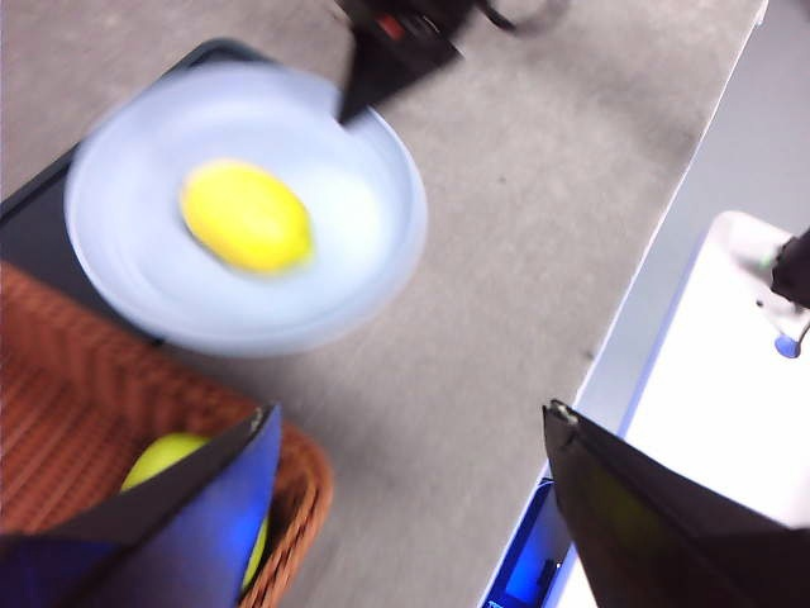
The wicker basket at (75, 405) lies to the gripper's left.
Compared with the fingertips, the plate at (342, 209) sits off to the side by 51 mm left.
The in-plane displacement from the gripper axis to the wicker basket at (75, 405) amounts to 206 mm left and 109 mm down.
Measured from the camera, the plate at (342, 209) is 402 mm away.
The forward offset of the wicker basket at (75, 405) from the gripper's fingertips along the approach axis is 192 mm.
